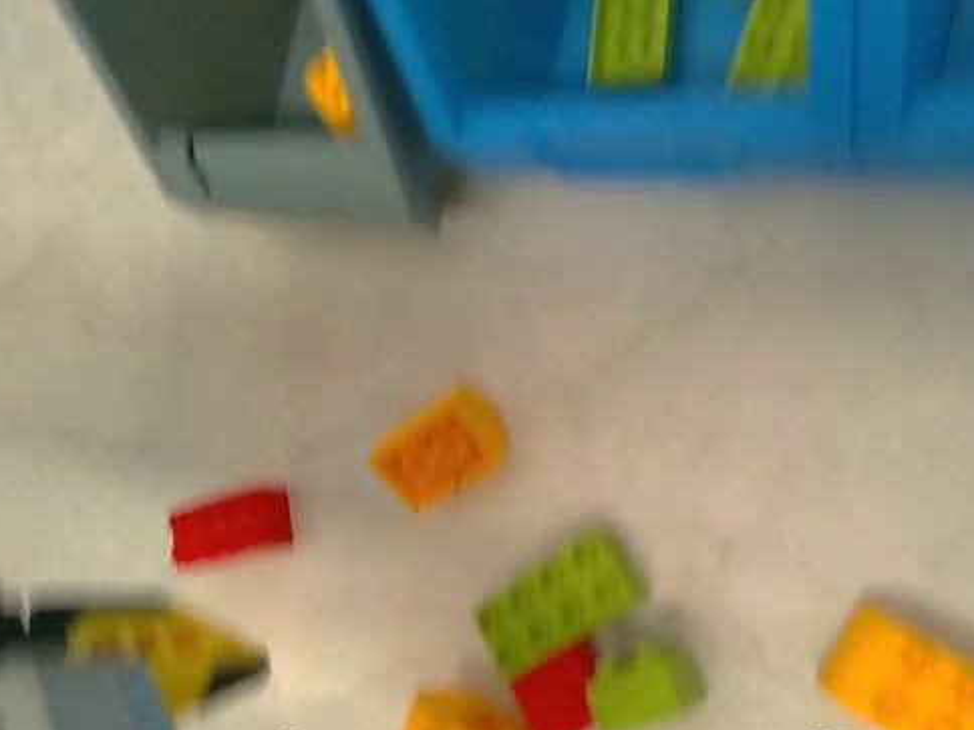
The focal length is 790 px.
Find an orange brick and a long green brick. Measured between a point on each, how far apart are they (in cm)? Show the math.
Orange brick: at (946, 706), depth ≈ 23.7 cm
Long green brick: at (584, 586), depth ≈ 29.4 cm
Offset in the image plane ≈ 11.0 cm
Depth offset = 29.4 − 23.7 = 5.7 cm
Distance = √(offset in the image plane² + depth offset²) = √(11.0² + 5.7²) = 12.4 cm
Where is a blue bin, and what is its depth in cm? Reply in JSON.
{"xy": [496, 67], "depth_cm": 30.8}
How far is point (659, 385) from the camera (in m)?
0.31
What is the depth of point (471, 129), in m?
0.29
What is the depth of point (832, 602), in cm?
27.1
